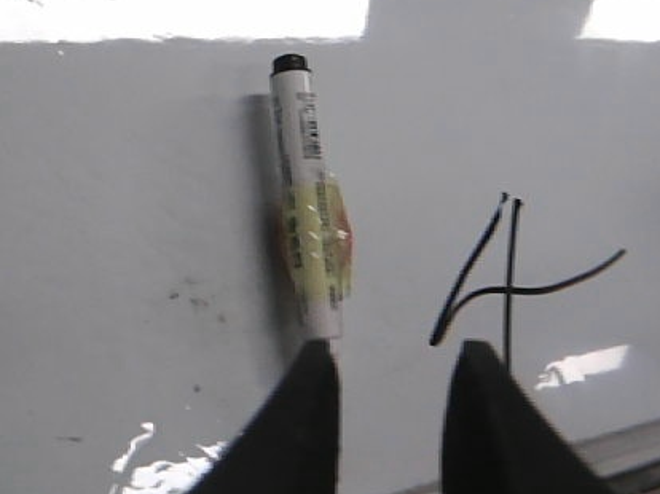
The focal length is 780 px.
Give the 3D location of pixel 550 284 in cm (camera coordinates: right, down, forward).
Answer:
(10.2, 1.8, 36.0)

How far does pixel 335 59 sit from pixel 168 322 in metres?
0.126

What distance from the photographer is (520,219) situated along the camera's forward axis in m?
0.357

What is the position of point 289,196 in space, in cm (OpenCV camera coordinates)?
(-1.5, -1.8, 28.6)

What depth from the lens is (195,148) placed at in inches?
11.55

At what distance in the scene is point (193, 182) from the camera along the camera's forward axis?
11.49 inches

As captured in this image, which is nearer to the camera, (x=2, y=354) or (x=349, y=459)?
(x=2, y=354)

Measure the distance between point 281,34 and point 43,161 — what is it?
104 mm

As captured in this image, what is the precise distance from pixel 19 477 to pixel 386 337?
136mm

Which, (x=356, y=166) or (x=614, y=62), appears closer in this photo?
(x=356, y=166)

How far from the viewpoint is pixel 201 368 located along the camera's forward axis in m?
0.286

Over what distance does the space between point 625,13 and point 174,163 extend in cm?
26.3

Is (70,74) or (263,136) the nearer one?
(70,74)

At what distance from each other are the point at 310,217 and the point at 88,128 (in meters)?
0.082

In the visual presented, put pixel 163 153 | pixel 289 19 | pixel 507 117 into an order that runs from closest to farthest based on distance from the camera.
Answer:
pixel 163 153, pixel 289 19, pixel 507 117

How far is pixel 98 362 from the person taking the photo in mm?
271

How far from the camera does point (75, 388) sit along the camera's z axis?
0.877 ft

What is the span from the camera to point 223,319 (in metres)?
0.291

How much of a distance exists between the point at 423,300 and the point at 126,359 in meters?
0.120

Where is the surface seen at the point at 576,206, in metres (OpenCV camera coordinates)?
(0.119, -0.019, 0.373)

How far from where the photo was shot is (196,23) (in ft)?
0.982

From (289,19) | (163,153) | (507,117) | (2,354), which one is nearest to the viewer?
(2,354)

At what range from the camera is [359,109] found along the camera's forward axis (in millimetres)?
327
